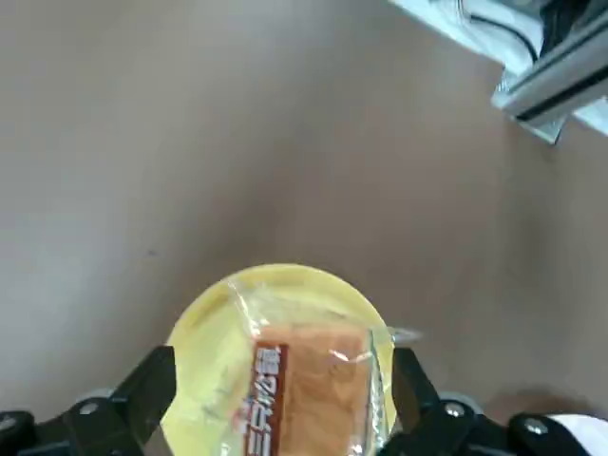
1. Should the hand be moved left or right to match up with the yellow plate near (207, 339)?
Left.
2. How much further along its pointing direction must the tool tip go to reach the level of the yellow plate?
130 mm.
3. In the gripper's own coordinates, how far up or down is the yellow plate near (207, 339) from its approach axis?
Down by 51 mm.
